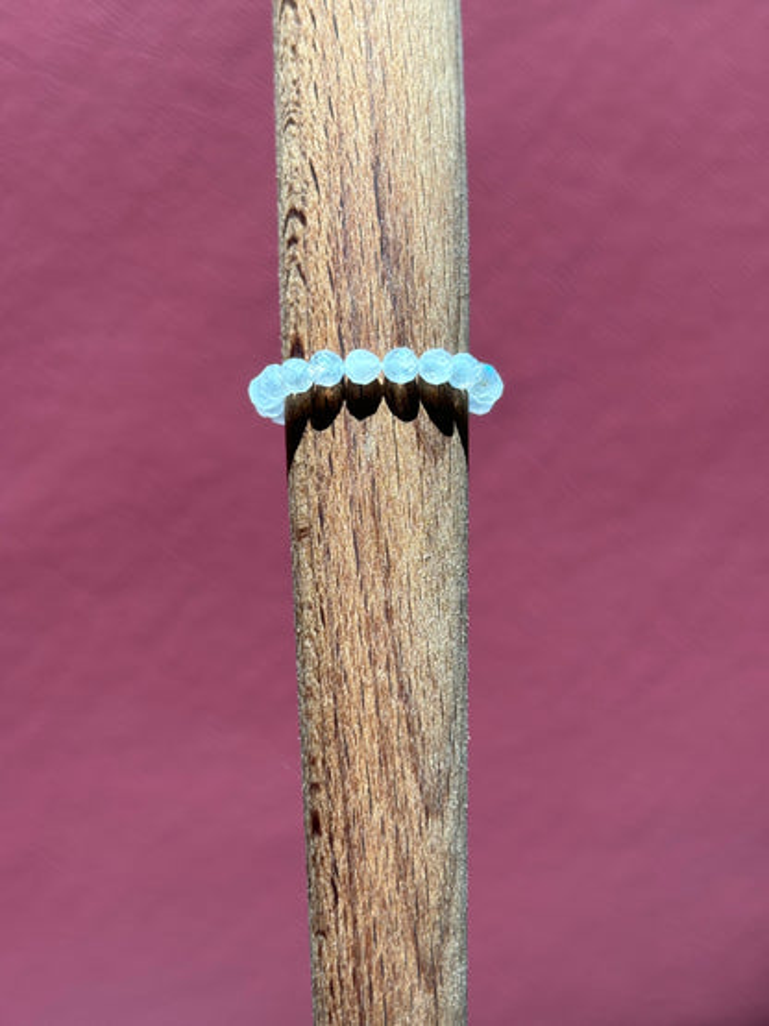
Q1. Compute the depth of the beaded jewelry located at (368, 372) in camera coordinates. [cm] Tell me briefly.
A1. From the viewpoint of this photo, the beaded jewelry located at (368, 372) is 17.3 cm away.

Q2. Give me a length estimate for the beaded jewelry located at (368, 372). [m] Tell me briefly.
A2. Tip to tip, the beaded jewelry located at (368, 372) measures about 0.024 m.

